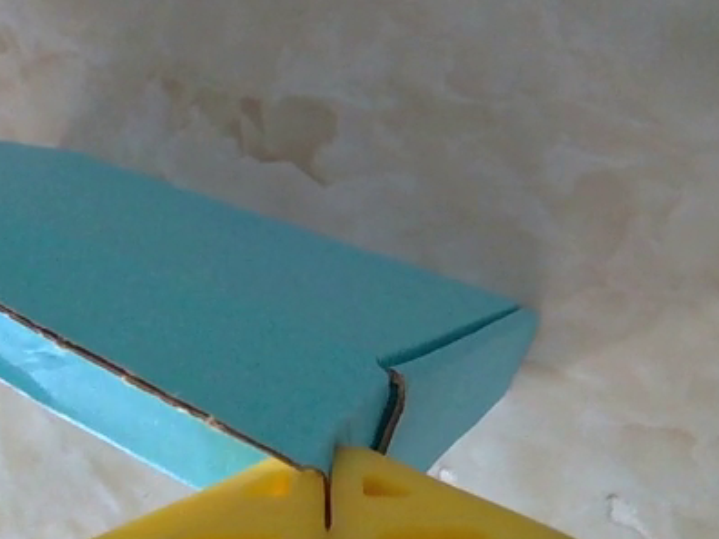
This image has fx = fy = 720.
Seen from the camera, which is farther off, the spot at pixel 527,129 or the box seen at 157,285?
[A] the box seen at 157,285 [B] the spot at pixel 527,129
[B] the spot at pixel 527,129
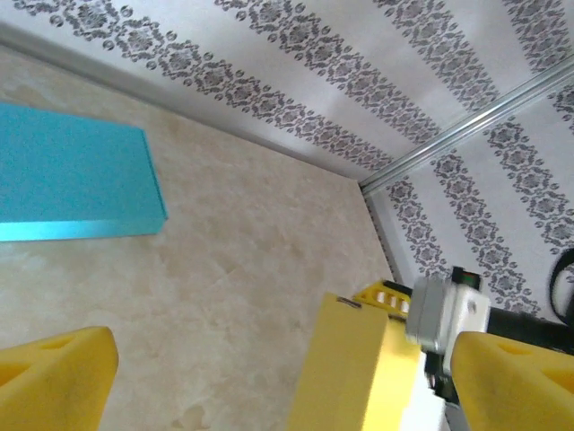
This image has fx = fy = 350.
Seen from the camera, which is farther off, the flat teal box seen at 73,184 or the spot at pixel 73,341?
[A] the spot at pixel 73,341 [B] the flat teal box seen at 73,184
[B] the flat teal box seen at 73,184
